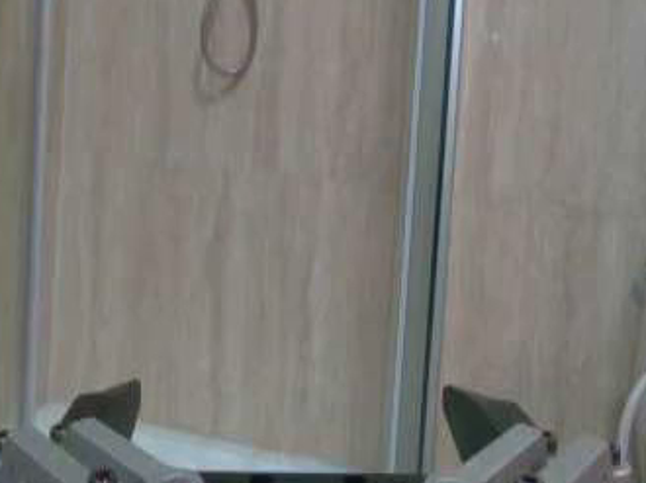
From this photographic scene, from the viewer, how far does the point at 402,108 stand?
128.1 cm

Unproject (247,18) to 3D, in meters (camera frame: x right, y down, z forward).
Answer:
(-0.166, -0.370, 1.378)

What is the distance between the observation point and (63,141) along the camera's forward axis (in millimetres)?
1347

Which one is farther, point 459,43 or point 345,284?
point 345,284

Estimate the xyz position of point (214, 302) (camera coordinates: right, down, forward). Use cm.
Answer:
(-24.1, 9.8, 140.5)

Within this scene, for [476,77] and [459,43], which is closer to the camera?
[459,43]

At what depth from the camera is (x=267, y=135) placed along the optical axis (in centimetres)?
137.9

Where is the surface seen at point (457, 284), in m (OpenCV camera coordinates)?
(0.267, 0.062, 1.323)

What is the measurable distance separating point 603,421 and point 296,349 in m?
0.609

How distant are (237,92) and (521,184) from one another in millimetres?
608

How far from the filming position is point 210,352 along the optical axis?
4.627 ft

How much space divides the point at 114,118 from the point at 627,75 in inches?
42.42

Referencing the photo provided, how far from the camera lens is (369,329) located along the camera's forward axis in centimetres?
135.7

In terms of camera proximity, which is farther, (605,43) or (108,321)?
(108,321)

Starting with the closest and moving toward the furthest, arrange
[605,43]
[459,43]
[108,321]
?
[459,43] → [605,43] → [108,321]

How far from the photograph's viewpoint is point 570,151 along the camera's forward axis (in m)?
1.305

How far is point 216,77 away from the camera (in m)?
1.389

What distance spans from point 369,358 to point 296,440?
0.681 ft

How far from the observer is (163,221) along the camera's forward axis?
1415 millimetres

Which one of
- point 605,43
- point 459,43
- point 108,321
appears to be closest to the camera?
point 459,43

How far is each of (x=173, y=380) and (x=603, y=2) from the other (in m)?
1.071

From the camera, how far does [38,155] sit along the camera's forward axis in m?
0.708

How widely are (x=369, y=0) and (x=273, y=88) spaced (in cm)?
24.6
